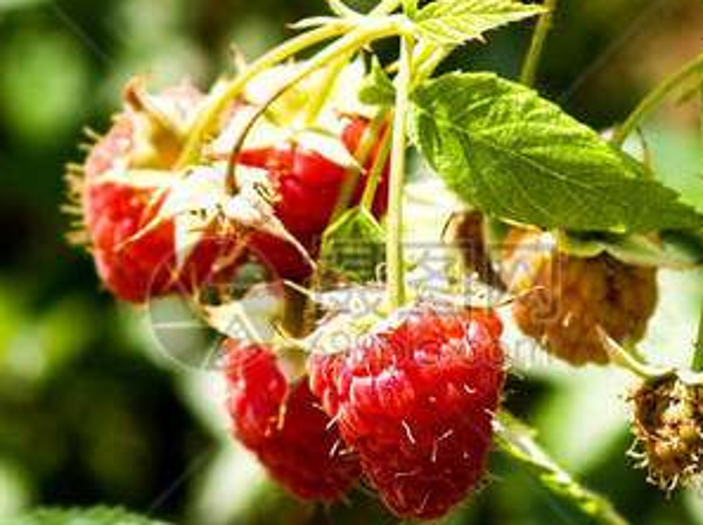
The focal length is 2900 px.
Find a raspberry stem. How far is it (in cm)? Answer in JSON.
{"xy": [398, 180], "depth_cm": 25.1}
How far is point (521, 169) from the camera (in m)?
0.247
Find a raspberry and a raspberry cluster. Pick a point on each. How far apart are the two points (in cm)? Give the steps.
Raspberry: pixel (417, 403), depth: about 25.8 cm
Raspberry cluster: pixel (275, 230), depth: about 26.6 cm
Gap in the image plane: about 2.0 cm
Depth gap = 26.6 - 25.8 = 0.8 cm
Distance = sqrt(gap in the image plane^2 + depth gap^2) = sqrt(2.0^2 + 0.8^2) = 2.2 cm
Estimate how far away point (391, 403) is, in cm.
25.8
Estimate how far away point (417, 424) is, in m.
0.259
